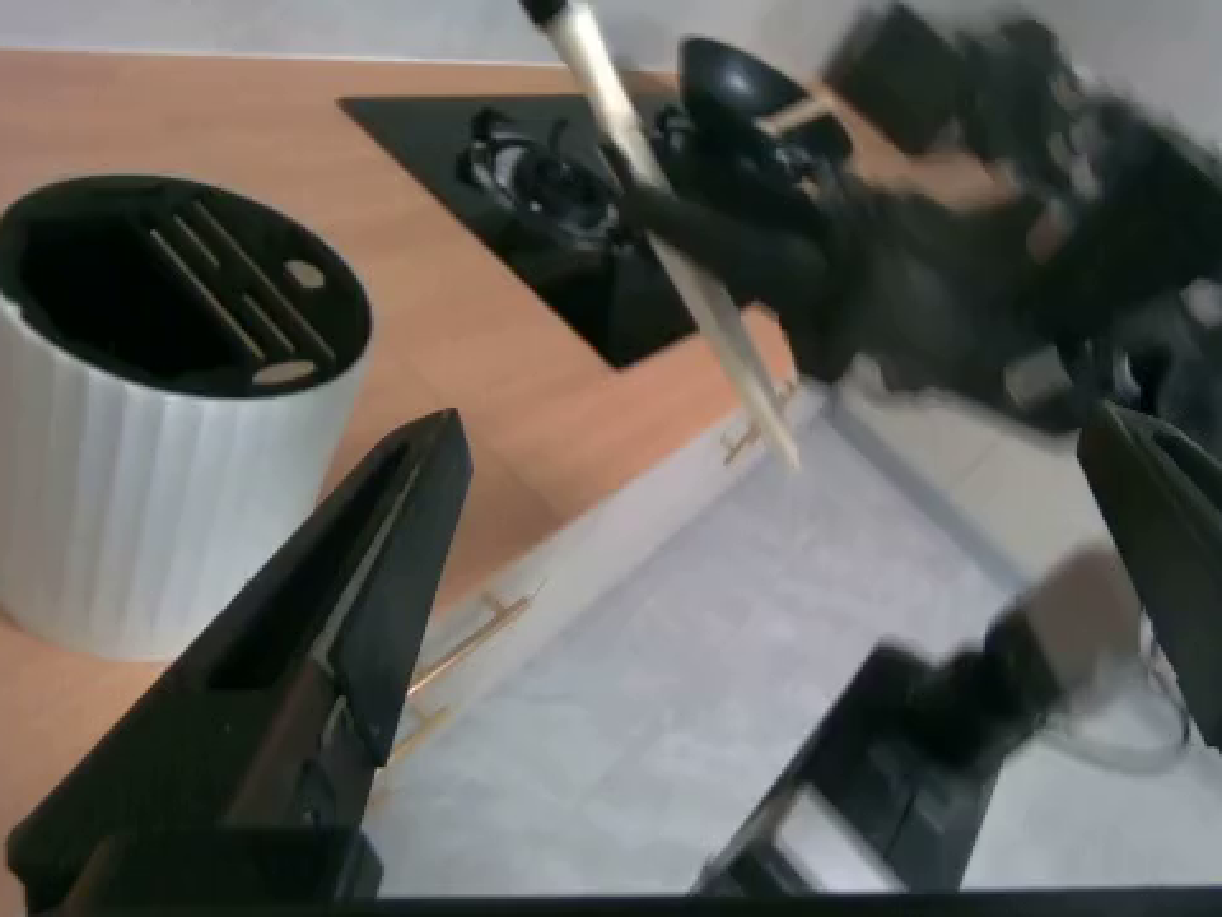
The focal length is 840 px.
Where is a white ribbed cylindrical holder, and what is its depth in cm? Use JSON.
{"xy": [136, 436], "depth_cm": 30.4}
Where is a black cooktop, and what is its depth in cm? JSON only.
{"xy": [543, 189], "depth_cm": 94.3}
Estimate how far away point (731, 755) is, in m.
1.625
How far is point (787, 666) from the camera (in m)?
1.837
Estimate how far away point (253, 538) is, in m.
0.380
